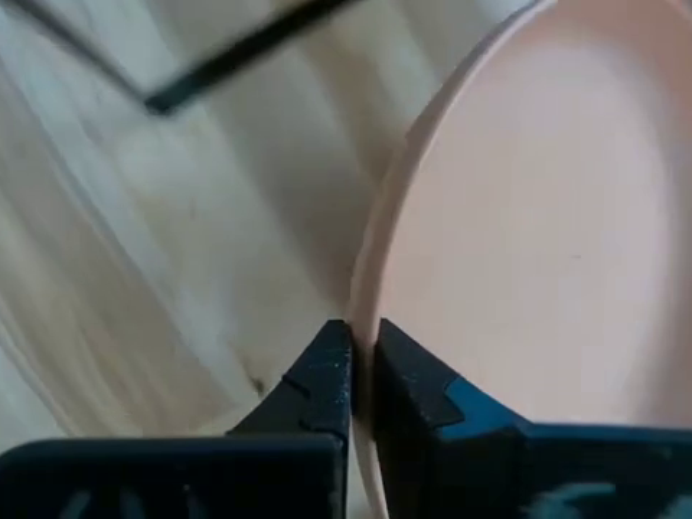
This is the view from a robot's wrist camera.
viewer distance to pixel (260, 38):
18.5cm
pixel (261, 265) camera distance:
19.5cm
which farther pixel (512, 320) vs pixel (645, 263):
pixel (645, 263)
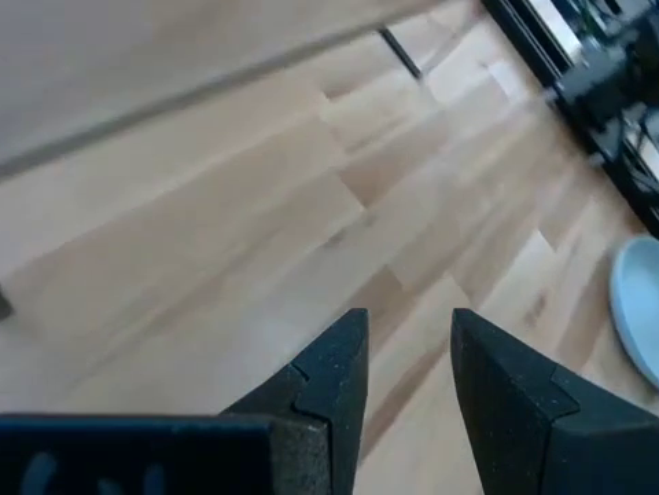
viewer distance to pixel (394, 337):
34.3cm
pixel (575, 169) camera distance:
54.6cm
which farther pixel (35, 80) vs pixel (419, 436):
pixel (419, 436)
